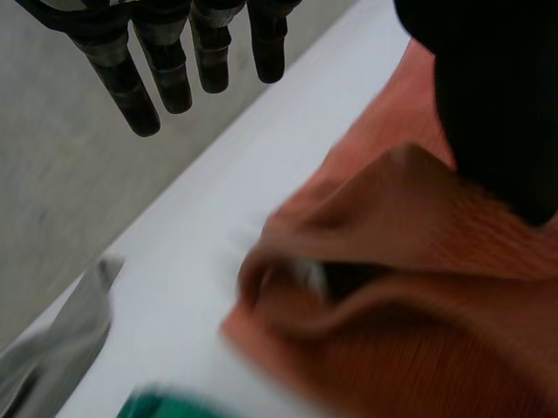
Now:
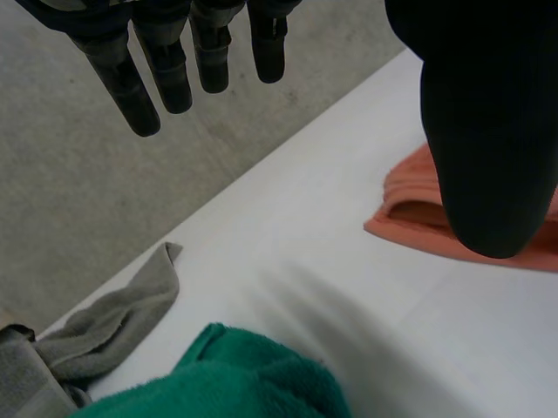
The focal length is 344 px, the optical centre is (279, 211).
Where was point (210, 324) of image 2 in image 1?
[132, 397]
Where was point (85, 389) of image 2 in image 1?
out of view
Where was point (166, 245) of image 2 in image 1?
[102, 263]
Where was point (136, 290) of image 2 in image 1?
[54, 333]
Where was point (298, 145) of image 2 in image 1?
[255, 113]
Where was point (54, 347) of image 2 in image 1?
out of view
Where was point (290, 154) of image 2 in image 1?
[247, 125]
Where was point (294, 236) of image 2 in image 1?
[258, 225]
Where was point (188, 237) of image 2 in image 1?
[131, 246]
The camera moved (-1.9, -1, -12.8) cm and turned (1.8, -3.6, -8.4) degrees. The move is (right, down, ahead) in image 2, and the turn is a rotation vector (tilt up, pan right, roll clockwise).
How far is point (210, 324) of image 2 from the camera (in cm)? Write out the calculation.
Same point in image 1: (132, 397)
Lens distortion: small
Without the rotation = (132, 397) rotated by (-1.8, 3.6, 8.4) degrees = (129, 384)
Shift in x = 129 - 210 = -81 px
Pixels from centre = 129 - 279 = -150 px
Depth = (focal length × move right - pixels from centre × move ahead) / shift = (344 × (-1.9) - (-150) × (-12.8)) / (-81) = (-653.6 - 1920) / (-81) = -2573.6 / (-81) = 31.8 cm
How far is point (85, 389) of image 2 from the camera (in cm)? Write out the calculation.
Same point in image 1: out of view, so can't triangulate
Depth by eye ≈ 38.2 cm
